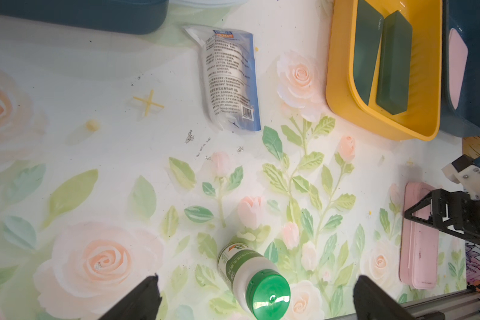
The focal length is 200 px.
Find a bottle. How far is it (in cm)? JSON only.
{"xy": [258, 285], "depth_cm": 17.8}
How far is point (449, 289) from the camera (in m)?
0.498
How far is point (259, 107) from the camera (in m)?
0.309
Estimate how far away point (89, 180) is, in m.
0.216
